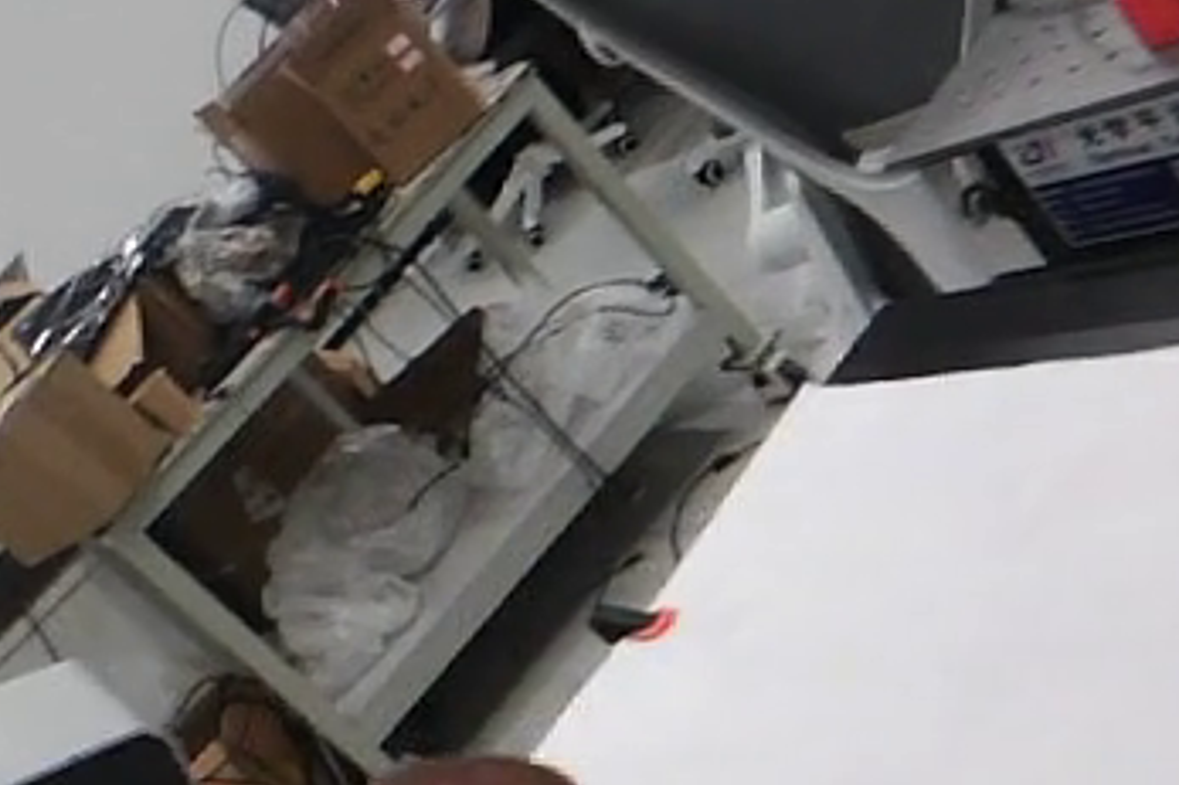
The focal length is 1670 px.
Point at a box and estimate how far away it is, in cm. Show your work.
Pixel: (355, 96)
Endpoints: (280, 173), (428, 32)
Apparent size = √((428 - 280)² + (173 - 32)²) = 204 px
Real size ≈ 30.9 cm
Distance from the camera = focal length · real size / apparent size = 1670 · 30.9 / 204 = 253.0 cm
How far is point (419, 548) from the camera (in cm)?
279.6
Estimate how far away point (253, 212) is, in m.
2.554
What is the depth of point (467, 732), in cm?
275.2
